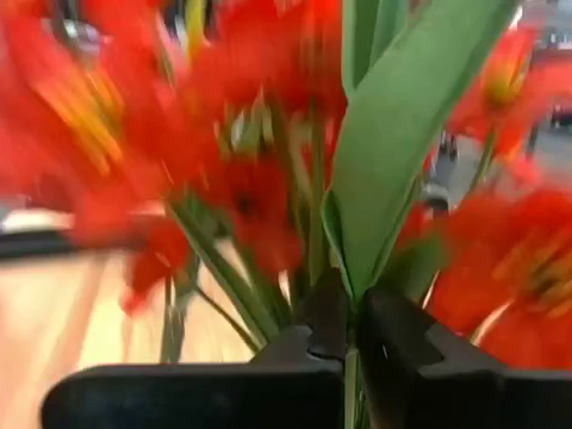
Q1. Is it the spot at x=340, y=305 or the spot at x=93, y=191 that's farther from the camera?
A1. the spot at x=93, y=191

Q2. Is it the broad leaf seen at x=395, y=131 or the spot at x=171, y=131 that's farther from the camera?
A2. the spot at x=171, y=131

Q3. Is it the spot at x=395, y=160 or the spot at x=33, y=85 that's farther from the camera?
A3. the spot at x=33, y=85

Q4. Say the depth of the spot at x=22, y=123. Answer in centimetres.
A4. 12.1 cm

Q5. What's the z-distance of the spot at x=535, y=292 from the camera, in centimetres?
A5. 11.3 cm

